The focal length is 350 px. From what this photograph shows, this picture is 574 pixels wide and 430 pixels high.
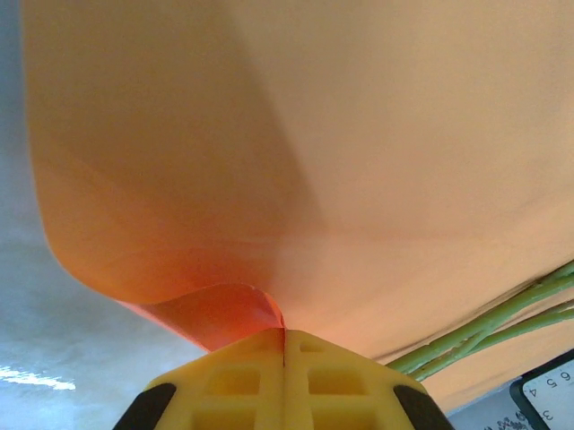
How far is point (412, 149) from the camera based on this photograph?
7.6cm

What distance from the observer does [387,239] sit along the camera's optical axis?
99mm

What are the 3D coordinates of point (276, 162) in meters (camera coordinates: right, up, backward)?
(-0.001, 0.010, -0.065)

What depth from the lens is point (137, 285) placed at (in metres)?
0.08

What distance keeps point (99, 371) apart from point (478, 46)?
0.385ft

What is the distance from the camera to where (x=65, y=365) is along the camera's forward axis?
0.289ft

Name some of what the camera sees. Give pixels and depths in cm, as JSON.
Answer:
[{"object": "paper", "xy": [359, 135], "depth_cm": 6.8}]

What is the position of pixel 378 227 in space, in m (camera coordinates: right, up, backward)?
(0.026, -0.003, -0.093)

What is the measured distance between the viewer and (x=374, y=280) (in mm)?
115

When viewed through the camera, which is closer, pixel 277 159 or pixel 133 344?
pixel 277 159

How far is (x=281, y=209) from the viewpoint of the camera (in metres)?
0.07

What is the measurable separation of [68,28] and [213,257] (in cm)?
5.0

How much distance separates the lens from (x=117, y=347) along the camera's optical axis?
0.09 meters

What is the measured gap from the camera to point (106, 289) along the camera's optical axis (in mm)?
74

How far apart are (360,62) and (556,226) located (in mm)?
129

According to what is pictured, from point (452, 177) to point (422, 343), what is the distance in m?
0.13

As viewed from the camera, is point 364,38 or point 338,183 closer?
point 364,38

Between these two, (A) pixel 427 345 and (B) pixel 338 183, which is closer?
(B) pixel 338 183
